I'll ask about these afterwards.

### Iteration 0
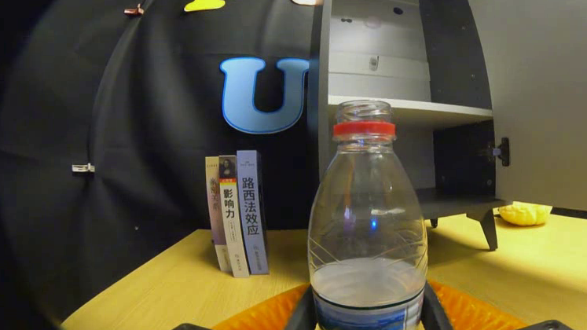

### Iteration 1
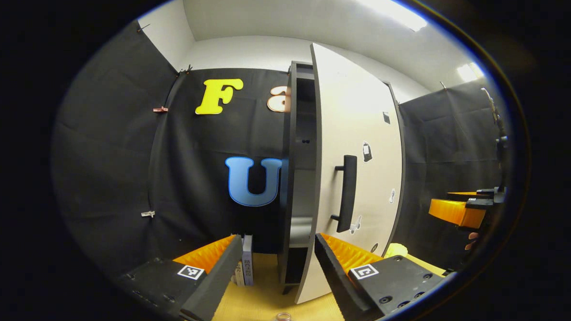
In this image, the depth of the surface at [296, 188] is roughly 65.4 cm.
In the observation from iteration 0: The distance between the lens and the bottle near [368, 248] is 9.6 cm.
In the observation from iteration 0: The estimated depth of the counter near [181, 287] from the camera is 36.9 cm.
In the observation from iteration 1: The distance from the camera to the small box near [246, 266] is 42.4 cm.
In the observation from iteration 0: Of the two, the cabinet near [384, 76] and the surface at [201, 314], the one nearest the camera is the surface at [201, 314].
